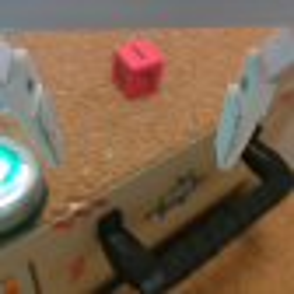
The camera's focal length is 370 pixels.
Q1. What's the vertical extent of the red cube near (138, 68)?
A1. ~3.5 cm.

